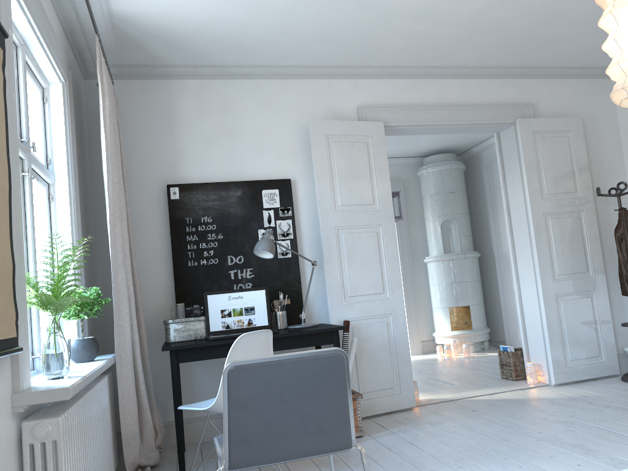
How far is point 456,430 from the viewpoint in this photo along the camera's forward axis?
3591 millimetres

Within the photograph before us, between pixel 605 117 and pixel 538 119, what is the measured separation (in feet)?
2.63

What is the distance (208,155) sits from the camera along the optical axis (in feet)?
13.8

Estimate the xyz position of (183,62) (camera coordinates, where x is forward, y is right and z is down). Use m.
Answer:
(4.12, -0.99, -1.38)

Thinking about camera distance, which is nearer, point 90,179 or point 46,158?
point 46,158

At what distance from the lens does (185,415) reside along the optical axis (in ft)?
13.0

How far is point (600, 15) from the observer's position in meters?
4.02

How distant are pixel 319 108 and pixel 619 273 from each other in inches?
114

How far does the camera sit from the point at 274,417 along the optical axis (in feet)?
5.91

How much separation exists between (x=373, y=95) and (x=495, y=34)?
105 centimetres

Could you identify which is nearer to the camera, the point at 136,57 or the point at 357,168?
the point at 136,57

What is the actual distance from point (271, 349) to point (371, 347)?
4.62ft

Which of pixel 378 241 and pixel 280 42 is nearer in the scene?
pixel 280 42

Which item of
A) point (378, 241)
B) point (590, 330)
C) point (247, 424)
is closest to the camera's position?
point (247, 424)

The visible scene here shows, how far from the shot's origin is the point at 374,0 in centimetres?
351

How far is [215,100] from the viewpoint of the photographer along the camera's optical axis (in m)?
4.28

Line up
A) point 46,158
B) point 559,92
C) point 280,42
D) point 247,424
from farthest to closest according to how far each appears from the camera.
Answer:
point 559,92 > point 280,42 > point 46,158 > point 247,424

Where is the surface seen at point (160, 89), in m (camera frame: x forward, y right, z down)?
(4.19, -1.18, -1.21)

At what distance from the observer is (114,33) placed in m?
3.58

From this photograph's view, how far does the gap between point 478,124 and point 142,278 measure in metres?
3.13

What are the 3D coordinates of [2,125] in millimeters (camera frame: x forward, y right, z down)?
(1829, -1047, -404)

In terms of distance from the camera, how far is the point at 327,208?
422 cm

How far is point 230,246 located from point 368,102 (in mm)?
1695
